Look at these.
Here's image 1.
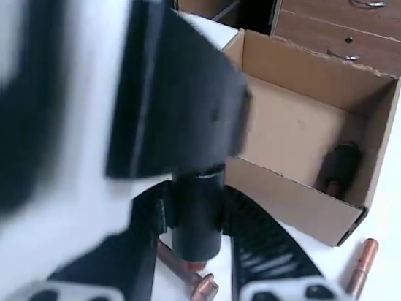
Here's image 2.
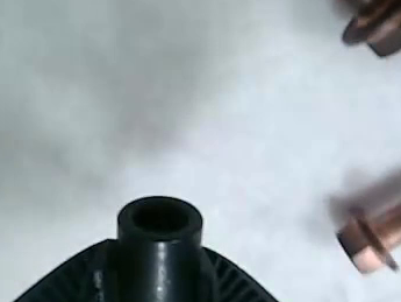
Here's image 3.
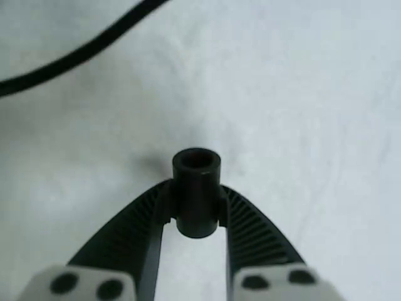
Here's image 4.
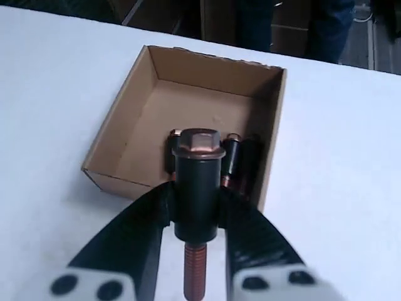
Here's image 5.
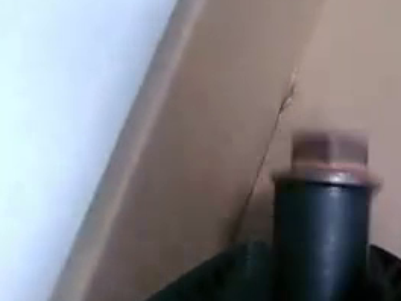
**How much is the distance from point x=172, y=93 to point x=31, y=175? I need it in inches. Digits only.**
2.3

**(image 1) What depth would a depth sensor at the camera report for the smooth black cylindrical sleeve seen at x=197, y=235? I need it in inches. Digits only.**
5.1

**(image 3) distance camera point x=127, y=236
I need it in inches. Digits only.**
3.7

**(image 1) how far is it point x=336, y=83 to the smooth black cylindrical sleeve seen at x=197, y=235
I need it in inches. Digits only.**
9.7

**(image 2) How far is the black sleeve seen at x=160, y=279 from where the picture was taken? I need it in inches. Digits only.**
4.5

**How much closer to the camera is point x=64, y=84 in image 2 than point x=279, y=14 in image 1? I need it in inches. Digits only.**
36.7

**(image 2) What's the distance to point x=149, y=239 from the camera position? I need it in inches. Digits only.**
4.4

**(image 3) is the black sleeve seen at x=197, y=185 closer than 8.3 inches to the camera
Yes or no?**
Yes.

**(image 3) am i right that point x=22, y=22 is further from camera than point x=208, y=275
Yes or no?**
No.

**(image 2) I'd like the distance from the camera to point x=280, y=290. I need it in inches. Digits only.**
6.6

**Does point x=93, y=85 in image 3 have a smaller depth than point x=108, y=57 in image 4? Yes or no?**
Yes.

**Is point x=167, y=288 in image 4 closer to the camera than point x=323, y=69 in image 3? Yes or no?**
No.

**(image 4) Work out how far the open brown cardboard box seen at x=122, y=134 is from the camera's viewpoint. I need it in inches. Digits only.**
11.4

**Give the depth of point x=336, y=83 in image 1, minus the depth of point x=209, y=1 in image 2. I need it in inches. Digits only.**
7.3

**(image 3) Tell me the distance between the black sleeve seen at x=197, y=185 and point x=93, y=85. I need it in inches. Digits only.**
2.6

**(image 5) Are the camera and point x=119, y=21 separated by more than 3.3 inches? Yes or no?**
Yes.

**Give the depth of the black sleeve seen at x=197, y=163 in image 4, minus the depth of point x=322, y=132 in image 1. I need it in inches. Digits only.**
-7.3

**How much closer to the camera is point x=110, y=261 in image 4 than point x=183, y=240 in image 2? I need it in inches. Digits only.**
1.2

